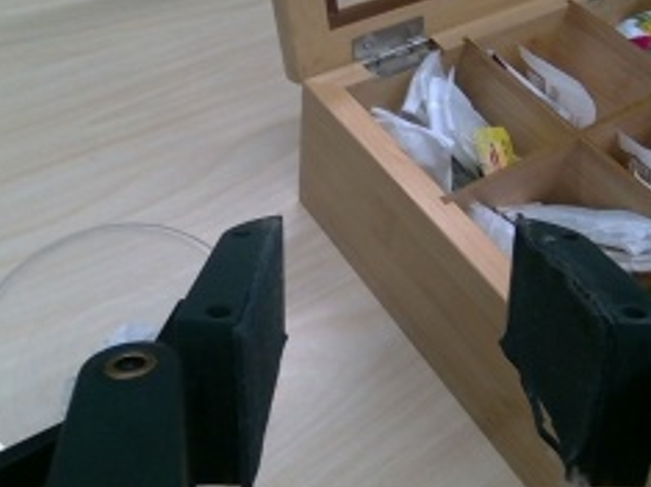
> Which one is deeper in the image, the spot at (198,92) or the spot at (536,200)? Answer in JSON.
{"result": "spot at (198,92)"}
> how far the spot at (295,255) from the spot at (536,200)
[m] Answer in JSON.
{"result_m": 0.111}
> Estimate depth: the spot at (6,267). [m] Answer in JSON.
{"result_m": 0.275}
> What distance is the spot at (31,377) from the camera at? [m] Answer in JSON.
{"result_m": 0.155}
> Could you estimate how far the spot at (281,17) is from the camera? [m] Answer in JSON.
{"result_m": 0.240}
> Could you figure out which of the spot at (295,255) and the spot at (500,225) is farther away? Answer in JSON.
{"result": "spot at (295,255)"}
